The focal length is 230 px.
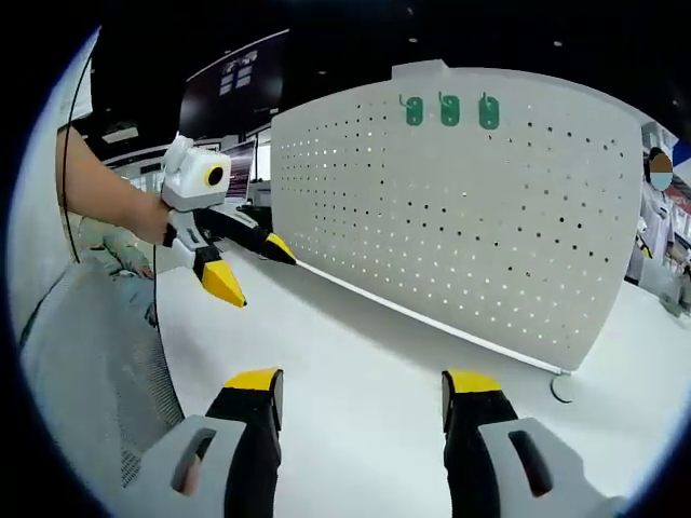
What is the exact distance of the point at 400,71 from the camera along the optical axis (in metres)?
2.155

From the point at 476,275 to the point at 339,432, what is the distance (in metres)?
0.250

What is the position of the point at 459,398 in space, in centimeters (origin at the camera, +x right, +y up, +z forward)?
(3.9, -5.2, 7.2)

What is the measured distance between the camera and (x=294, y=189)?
1.569 feet

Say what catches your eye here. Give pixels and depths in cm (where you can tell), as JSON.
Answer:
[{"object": "person", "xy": [655, 205]}, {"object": "plate", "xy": [487, 217], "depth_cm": 24.6}]

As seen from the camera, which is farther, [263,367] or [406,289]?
[406,289]

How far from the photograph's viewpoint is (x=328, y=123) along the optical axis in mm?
358

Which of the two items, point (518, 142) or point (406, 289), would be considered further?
point (406, 289)

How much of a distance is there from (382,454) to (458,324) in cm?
22.1

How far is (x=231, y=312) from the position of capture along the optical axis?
1.147 feet

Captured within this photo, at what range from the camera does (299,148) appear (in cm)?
42.8

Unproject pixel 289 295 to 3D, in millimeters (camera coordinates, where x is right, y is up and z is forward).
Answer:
(-130, -56, 417)

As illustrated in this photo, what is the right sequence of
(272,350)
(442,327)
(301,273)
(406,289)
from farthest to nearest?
(301,273) → (406,289) → (442,327) → (272,350)

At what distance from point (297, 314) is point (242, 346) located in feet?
0.362

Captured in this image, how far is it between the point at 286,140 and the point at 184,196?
35.0 cm

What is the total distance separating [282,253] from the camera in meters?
0.267

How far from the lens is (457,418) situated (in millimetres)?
65

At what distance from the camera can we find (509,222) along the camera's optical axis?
0.229 meters
